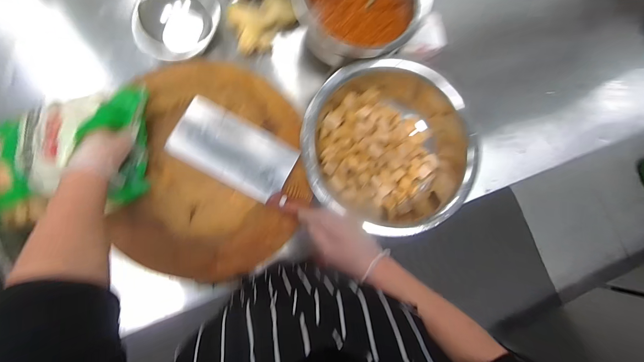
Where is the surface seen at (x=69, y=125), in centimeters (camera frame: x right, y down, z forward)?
(-37.6, -8.2, 41.7)

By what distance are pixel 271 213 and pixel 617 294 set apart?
62.17 inches

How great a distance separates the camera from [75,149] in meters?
0.419

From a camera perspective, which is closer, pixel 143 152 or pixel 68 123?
pixel 68 123

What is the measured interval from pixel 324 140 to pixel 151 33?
0.421 meters

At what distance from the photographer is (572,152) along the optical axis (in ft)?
2.288

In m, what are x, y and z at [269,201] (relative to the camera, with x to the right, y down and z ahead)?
(-0.097, 0.037, 0.523)

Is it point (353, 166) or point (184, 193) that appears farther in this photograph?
point (353, 166)

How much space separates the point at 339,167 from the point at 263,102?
8.04 inches

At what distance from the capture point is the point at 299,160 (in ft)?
1.756

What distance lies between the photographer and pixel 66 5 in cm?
65.3

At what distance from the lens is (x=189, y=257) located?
19.66 inches

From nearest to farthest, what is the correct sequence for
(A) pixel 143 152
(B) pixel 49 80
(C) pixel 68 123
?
(C) pixel 68 123 → (A) pixel 143 152 → (B) pixel 49 80

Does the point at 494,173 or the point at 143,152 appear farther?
the point at 494,173

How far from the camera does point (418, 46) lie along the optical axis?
65.0 cm

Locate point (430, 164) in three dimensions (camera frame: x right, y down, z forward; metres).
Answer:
(0.247, -0.038, 0.641)

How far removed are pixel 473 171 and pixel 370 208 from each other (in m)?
0.218

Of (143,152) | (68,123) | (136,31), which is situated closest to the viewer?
(68,123)

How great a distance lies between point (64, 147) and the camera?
1.364ft

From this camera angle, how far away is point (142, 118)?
1.604ft

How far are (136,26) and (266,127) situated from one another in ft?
1.135

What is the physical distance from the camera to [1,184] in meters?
0.474

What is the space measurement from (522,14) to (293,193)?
2.842ft
